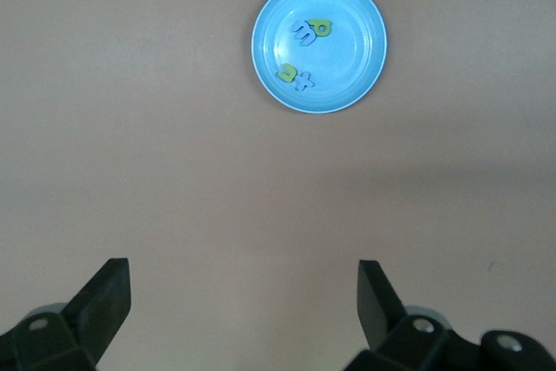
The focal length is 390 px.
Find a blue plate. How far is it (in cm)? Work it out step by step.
Location: (354, 41)
Opposite edges: (251, 45), (387, 45)
Span in the image = 387 − 251 = 136 px
Actual span ≈ 20.2 cm
Distance from the camera = focal length × actual span / span in the image = 390 × 20.2 / 136 = 57.9 cm
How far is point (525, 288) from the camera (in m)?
0.63
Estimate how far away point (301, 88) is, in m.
0.60
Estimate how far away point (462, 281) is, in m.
0.64
